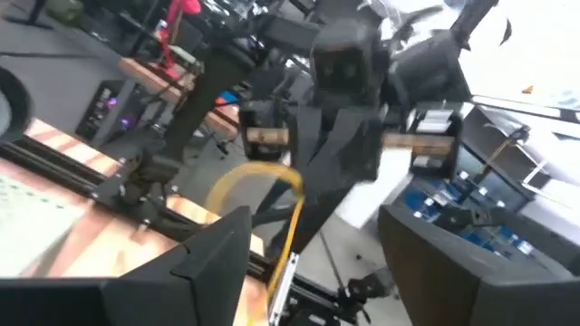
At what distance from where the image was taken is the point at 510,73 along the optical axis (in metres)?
2.822

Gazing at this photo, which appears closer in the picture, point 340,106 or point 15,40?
point 340,106

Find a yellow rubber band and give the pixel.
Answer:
(271, 185)

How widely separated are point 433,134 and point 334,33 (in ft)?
0.361

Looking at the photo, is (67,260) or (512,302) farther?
(67,260)

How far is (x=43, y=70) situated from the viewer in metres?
2.683

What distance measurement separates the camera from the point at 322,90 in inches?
10.04

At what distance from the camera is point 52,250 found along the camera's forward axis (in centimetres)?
29.5

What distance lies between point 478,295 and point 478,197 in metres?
4.983

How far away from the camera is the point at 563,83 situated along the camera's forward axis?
2442mm

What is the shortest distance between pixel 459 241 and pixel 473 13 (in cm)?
64.7

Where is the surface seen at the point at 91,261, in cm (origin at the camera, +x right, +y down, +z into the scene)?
(-32.3, 15.4, 46.7)

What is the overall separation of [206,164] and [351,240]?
216.0 cm

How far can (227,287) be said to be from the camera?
0.256ft

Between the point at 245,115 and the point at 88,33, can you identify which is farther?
the point at 88,33

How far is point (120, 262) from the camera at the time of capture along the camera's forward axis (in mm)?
501

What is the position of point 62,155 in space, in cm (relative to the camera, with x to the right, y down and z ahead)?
(-48.4, -2.2, 61.1)

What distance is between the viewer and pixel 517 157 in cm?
409.9
